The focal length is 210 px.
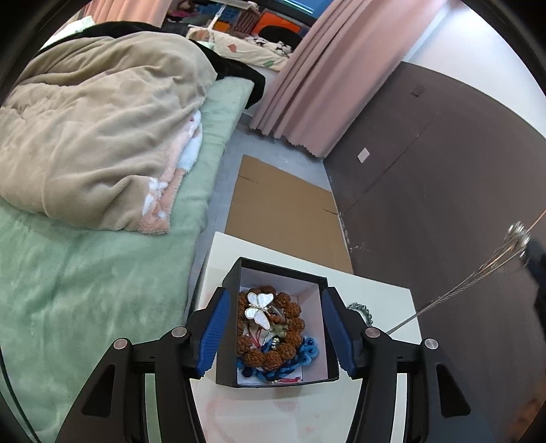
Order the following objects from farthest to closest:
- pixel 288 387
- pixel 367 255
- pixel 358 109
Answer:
1. pixel 358 109
2. pixel 367 255
3. pixel 288 387

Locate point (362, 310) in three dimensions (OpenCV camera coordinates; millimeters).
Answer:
(143, 120, 305)

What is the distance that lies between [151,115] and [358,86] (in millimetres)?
1442

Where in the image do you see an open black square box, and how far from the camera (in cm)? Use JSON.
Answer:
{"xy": [278, 327], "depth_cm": 20.4}

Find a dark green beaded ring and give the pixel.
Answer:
(362,310)

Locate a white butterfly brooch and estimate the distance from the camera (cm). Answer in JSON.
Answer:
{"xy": [258, 305], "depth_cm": 20.2}

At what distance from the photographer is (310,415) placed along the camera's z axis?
0.17 m

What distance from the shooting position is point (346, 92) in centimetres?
116.3

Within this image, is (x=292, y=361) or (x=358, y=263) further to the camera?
(x=358, y=263)

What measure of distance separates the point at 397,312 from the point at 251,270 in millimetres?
322

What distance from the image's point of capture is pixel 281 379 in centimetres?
18.9

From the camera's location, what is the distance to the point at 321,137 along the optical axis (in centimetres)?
147.1

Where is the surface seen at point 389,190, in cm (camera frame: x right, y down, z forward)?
(60.1, -24.3, 96.9)

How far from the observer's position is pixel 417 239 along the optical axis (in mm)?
745

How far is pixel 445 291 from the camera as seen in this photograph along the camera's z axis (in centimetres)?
55.8

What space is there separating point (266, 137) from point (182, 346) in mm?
1658

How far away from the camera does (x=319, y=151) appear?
61.73 inches

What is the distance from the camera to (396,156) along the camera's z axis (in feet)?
3.14

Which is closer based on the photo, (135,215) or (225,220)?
(135,215)

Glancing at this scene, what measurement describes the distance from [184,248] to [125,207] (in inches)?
3.53

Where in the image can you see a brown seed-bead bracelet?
(273,354)
